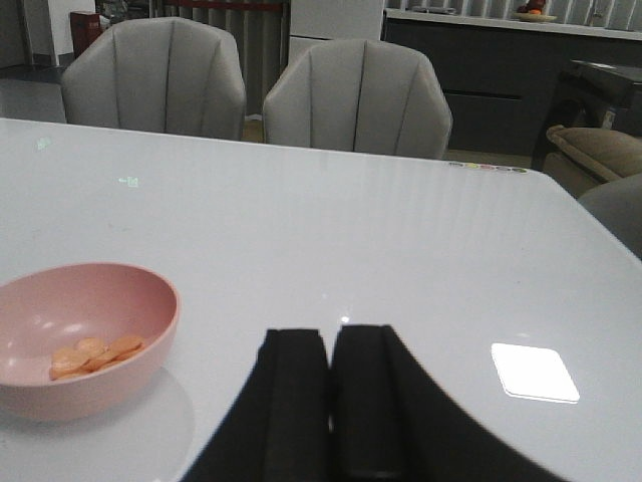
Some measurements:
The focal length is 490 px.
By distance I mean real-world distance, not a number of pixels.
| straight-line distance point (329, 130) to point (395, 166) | 49cm |
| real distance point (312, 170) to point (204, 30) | 75cm |
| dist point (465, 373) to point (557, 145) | 149cm |
